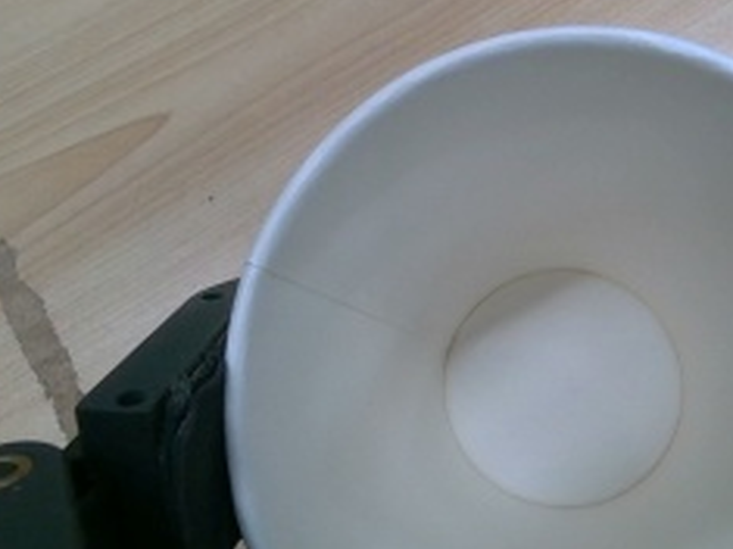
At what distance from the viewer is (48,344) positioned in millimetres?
175

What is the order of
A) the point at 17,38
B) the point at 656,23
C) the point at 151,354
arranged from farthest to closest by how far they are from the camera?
1. the point at 17,38
2. the point at 656,23
3. the point at 151,354

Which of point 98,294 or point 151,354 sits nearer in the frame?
point 151,354

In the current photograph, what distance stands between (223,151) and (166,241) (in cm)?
2.7

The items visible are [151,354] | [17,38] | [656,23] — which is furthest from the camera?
[17,38]

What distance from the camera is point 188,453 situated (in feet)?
0.24

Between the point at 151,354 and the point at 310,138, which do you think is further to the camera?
the point at 310,138

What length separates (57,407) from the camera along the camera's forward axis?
0.561 feet

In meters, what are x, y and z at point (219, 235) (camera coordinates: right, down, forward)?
(-0.035, -0.009, 0.175)

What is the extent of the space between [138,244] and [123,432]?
114 millimetres

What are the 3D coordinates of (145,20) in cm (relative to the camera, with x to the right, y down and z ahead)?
(-5.7, -6.6, 19.0)

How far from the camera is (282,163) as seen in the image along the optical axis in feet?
0.58

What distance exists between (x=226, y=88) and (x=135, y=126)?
25 millimetres

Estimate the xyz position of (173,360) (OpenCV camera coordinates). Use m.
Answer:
(-0.021, 0.010, 0.079)

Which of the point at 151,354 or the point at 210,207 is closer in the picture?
the point at 151,354

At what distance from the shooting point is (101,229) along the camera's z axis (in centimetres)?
17.9

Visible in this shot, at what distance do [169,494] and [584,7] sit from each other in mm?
159

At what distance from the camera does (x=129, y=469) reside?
71 mm

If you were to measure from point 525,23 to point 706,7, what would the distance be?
1.90 inches

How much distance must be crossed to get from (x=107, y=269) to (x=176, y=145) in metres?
0.04

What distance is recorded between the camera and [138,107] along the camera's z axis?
18.5cm

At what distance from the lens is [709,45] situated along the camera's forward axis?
169mm

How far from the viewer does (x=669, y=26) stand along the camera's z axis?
17.1 centimetres
